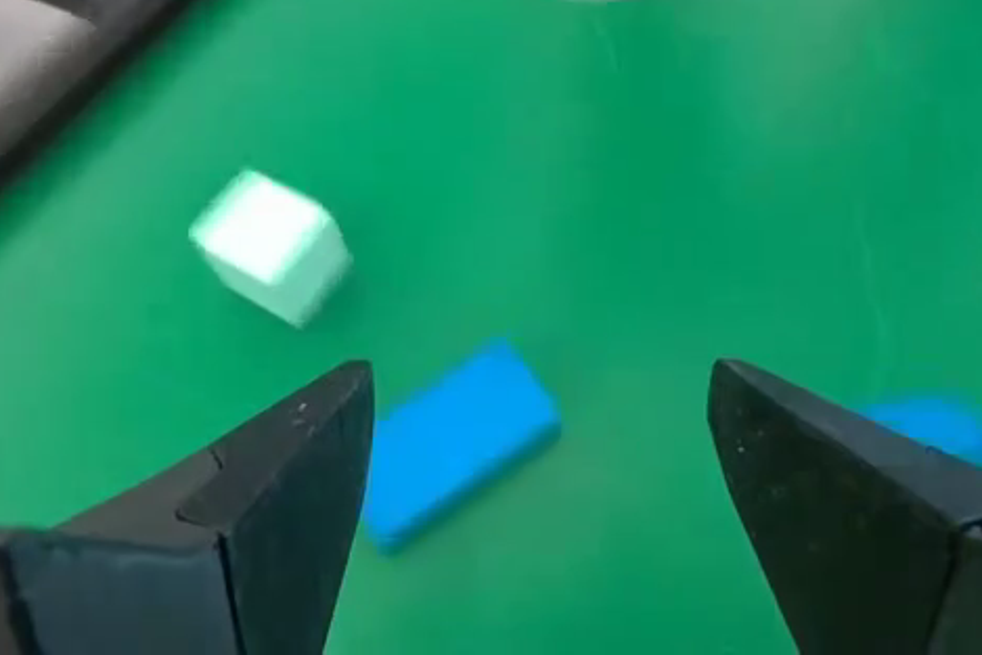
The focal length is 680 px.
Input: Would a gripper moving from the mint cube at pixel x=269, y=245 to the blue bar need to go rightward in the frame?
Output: yes
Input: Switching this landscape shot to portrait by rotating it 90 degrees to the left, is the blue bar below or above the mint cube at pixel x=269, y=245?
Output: above
